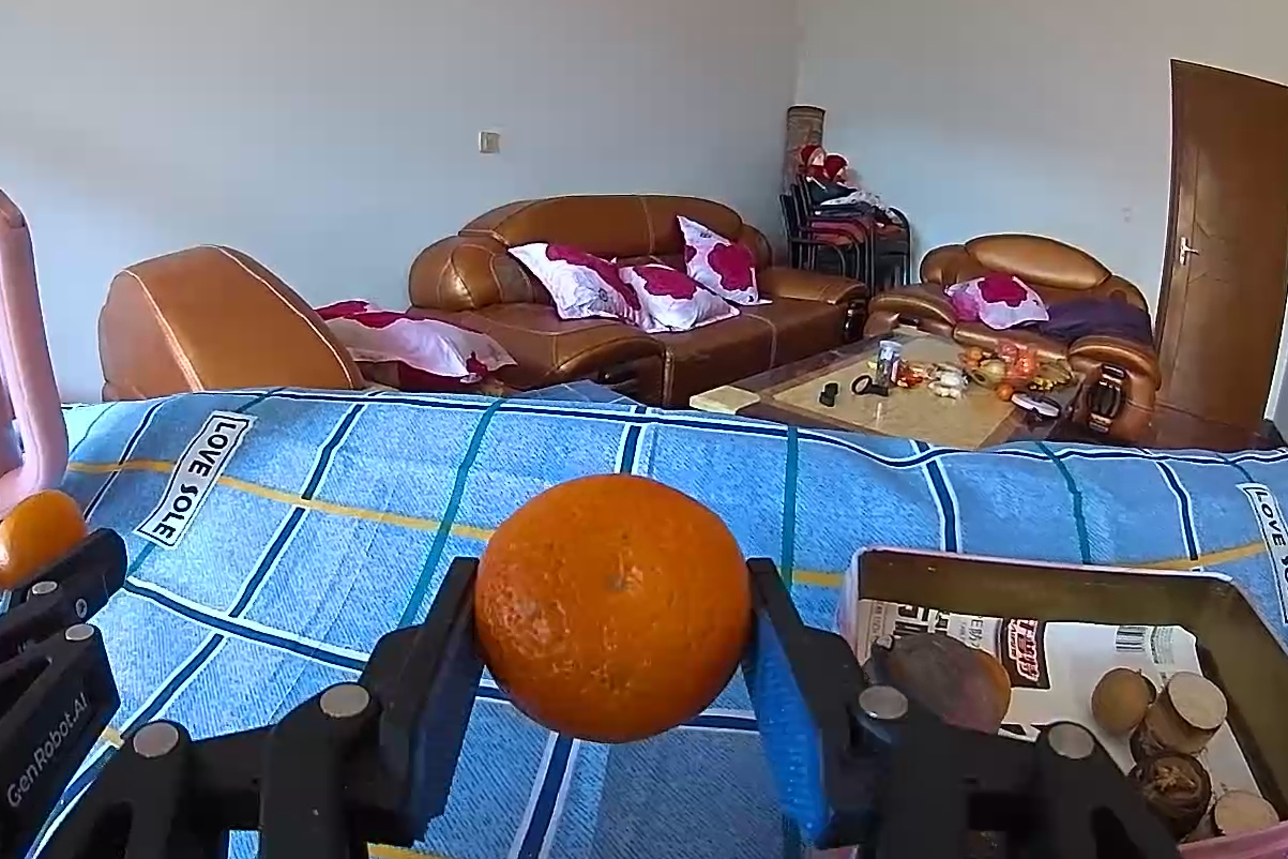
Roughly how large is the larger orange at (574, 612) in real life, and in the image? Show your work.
Physical span: about 4.2 cm
Opposite edges: (476, 625), (748, 591)
Span in the image = sqrt((748 - 476)^2 + (625 - 591)^2) = 274 px
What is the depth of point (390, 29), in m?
2.097
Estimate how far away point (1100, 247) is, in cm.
296.4
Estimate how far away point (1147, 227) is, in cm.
273.7
